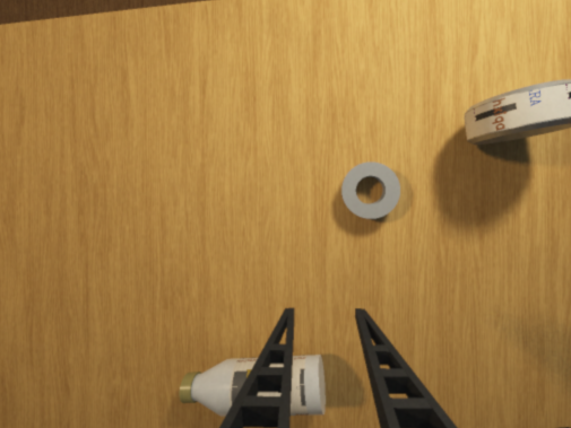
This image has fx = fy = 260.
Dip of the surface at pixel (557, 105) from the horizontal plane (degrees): 0
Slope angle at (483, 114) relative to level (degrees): 68
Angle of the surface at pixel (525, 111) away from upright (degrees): 62
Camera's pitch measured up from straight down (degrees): 13
